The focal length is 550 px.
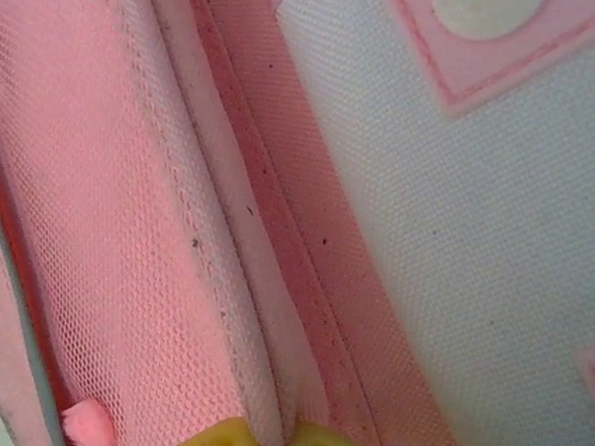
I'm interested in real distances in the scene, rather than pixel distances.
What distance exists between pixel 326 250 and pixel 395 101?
0.031 meters

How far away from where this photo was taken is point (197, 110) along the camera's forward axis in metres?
0.087

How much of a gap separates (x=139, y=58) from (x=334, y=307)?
0.053 metres

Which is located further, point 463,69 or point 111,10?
point 111,10

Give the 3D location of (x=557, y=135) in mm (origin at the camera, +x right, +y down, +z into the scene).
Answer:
(30, -10, 67)

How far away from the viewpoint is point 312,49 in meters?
0.083

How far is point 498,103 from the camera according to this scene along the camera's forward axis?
69 millimetres

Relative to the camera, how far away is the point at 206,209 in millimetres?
84

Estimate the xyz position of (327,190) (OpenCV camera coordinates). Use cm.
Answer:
(0.5, -0.5, 9.3)

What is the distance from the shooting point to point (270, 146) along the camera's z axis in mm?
98

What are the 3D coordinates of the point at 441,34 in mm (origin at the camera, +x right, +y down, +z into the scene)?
(18, -24, 71)

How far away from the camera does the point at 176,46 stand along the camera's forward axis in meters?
0.088

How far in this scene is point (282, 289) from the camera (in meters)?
0.085

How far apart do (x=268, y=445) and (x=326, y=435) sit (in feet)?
0.034

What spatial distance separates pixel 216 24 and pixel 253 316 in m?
0.052

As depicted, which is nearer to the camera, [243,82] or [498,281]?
[498,281]

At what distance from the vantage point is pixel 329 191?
0.093m

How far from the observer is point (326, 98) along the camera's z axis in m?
0.084

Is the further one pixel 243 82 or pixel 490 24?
pixel 243 82

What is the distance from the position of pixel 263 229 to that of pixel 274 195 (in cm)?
1.3
